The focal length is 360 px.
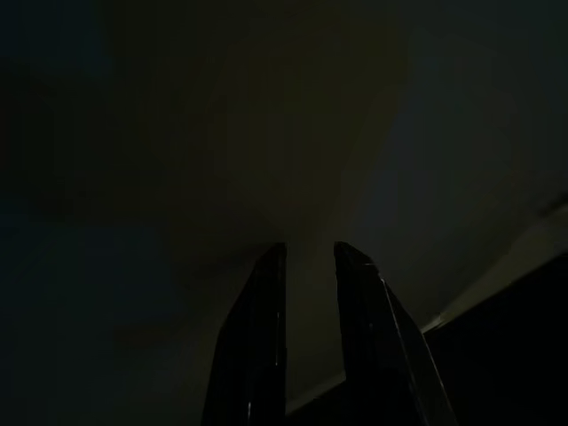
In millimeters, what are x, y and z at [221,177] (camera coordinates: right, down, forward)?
(-14, -9, 84)

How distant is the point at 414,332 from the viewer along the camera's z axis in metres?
0.072

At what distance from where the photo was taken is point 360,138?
0.095m

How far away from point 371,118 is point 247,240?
0.047 metres

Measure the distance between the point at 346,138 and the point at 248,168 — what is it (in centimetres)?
2.7

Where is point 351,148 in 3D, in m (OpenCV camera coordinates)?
(0.018, -0.018, 0.097)

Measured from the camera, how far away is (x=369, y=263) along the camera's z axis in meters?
0.091

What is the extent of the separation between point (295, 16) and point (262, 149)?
0.095 feet

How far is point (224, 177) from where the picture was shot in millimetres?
85

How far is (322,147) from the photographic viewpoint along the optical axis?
0.092 meters

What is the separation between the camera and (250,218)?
0.097 m

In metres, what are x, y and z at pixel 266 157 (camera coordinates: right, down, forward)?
(-0.004, -0.014, 0.086)

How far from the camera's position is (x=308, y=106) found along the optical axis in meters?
0.082

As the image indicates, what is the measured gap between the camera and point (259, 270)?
8.7cm

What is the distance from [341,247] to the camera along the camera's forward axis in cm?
10.0

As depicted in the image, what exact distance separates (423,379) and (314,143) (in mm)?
57
